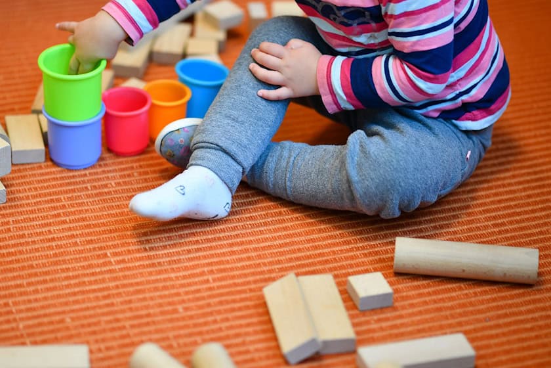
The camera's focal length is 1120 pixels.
Operator: Let's figure out how wide the green stacking cup at pixel (69, 86) is. Reply in plain English.
Robot: Approximately 0.1 metres.
Operator: Report the point-to-point distance between the cylindrical wooden block at pixel (466, 261) and the pink stacking cup at pixel (126, 119). Reply in plain English.
Robot: approx 0.5 metres
Operator: Roughly how long would you say the pink stacking cup at pixel (126, 119) is? Reply in plain English.
Robot: Roughly 0.1 metres.
